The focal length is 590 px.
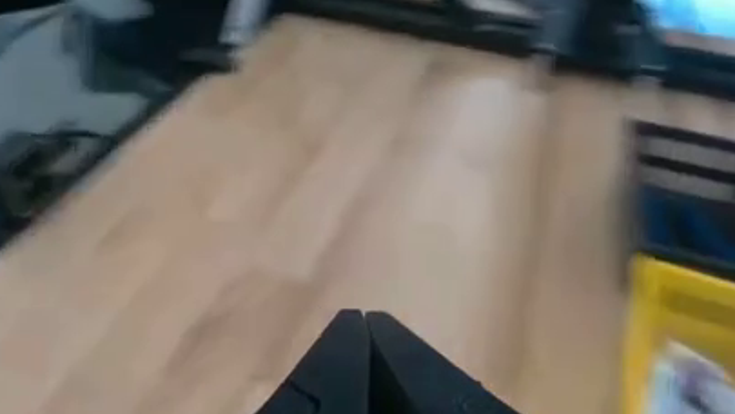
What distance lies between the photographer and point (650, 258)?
36.1cm

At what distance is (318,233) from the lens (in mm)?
416

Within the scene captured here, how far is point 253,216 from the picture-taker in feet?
1.387

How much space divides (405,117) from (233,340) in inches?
11.47

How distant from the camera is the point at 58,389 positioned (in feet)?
0.974

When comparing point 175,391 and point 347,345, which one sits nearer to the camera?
point 347,345

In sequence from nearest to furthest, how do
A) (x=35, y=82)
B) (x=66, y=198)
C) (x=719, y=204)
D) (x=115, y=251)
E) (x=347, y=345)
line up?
1. (x=347, y=345)
2. (x=115, y=251)
3. (x=66, y=198)
4. (x=719, y=204)
5. (x=35, y=82)

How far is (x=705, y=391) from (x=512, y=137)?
0.281 metres

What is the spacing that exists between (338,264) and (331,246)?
0.019 meters

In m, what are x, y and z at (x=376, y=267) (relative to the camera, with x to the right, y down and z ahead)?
(0.005, 0.041, 0.396)

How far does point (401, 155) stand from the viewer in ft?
1.650

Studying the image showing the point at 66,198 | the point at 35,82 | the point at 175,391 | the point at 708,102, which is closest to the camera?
the point at 175,391

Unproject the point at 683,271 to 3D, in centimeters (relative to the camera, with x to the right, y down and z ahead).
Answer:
(17.2, 3.6, 33.6)

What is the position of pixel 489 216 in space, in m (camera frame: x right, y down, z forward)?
(0.090, 0.008, 0.450)

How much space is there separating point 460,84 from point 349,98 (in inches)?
4.76

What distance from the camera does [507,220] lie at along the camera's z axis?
1.473 feet

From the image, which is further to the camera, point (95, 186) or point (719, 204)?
point (719, 204)

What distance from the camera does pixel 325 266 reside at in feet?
1.282

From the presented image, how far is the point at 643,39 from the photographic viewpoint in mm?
655

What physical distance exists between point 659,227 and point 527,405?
19.6 cm

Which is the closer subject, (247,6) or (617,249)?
(617,249)

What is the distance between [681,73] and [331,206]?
1.385 ft

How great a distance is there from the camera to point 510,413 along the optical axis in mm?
68
